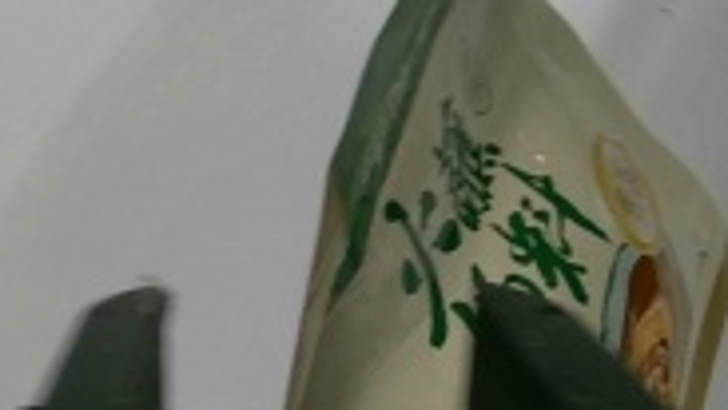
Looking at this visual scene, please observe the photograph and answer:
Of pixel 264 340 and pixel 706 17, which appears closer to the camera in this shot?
pixel 264 340

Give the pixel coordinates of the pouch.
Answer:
[499,129]

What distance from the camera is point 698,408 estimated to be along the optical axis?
0.743 ft

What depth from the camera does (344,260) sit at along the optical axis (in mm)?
127

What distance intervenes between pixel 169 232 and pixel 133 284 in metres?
0.018

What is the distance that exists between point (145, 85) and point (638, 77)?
146 mm

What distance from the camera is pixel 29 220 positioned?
231 mm

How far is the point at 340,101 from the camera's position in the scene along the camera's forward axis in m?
0.260

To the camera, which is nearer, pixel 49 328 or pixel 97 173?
pixel 49 328

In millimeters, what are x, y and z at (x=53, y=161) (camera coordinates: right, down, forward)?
(-89, -13, 241)

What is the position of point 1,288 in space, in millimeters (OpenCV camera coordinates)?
(-97, 22, 221)

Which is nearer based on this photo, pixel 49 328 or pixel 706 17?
pixel 49 328

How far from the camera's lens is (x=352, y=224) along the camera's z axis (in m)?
0.126

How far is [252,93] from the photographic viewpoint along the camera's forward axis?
25.9cm

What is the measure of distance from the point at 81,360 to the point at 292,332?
0.138m

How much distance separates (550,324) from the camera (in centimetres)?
9.6

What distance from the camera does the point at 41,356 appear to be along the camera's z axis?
0.213m

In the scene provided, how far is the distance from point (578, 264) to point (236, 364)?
9.0 cm
